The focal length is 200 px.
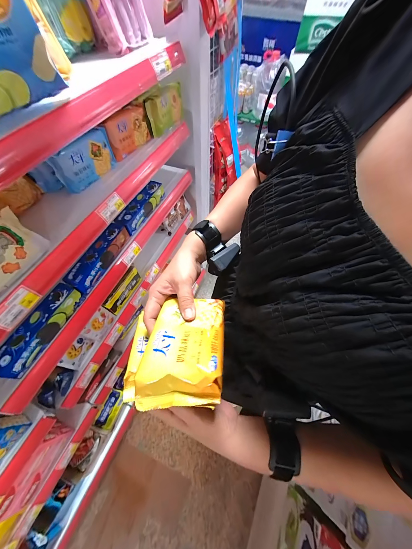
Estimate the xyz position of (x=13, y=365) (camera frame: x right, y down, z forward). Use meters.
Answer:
(-0.393, 0.187, 0.409)

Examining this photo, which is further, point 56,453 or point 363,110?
point 56,453

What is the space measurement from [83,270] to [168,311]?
353 mm

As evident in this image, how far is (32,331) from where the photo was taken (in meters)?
0.436

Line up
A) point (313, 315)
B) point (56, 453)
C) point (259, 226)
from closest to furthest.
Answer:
point (313, 315)
point (259, 226)
point (56, 453)

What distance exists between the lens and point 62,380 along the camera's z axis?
574 millimetres

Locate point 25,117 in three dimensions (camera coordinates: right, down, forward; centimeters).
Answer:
(-25.4, -22.1, 28.2)

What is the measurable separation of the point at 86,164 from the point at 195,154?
1.648 ft

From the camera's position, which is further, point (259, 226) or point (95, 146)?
point (95, 146)

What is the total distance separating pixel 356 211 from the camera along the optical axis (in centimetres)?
14.3

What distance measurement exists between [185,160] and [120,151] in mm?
360

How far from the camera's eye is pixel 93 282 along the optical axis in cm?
53.2

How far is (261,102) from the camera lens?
1.591m

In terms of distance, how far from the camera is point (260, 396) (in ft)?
0.853

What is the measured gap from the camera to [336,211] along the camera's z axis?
0.496 ft

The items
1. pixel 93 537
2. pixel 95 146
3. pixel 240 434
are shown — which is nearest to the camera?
pixel 240 434

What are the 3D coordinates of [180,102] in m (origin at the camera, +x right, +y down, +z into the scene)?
(-0.077, -0.526, 0.613)

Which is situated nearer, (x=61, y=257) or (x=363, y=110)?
(x=363, y=110)

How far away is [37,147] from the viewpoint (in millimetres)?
300

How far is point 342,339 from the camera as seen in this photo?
0.435 ft

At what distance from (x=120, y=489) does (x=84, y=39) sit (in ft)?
5.287

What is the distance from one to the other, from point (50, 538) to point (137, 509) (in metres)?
0.334
